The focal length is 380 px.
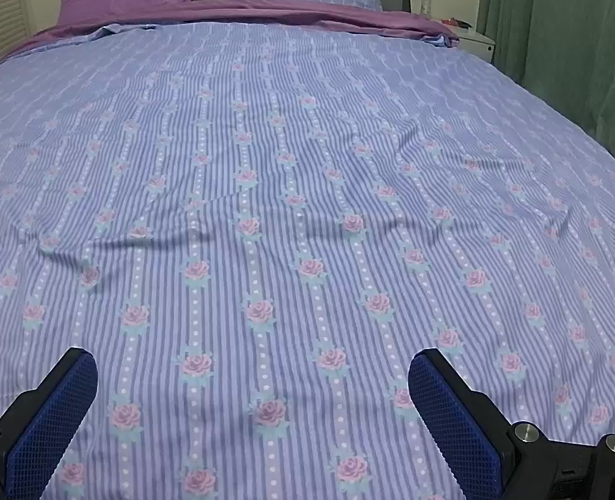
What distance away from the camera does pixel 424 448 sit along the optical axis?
22.7 cm

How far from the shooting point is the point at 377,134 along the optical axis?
18.87 inches

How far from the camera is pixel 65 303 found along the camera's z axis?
10.82 inches

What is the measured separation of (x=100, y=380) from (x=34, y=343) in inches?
2.95

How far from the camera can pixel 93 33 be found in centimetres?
93.7

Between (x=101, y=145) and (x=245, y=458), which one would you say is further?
(x=101, y=145)

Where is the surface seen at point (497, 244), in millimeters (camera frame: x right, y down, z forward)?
(194, -4, 348)

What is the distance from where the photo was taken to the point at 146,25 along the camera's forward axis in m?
0.968

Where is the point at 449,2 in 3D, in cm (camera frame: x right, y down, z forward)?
(95.7, -150.6, 186.0)

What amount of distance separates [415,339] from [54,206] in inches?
15.24

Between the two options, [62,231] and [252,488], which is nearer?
[252,488]

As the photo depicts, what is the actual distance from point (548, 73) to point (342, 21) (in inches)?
43.56

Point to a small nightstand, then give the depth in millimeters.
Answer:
(473, 40), 1777 millimeters

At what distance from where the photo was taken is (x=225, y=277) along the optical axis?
31.4cm

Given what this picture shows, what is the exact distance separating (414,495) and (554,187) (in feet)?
1.390

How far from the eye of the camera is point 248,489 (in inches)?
7.94

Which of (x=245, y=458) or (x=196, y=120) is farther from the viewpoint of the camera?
(x=196, y=120)

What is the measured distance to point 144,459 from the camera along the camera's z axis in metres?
0.203
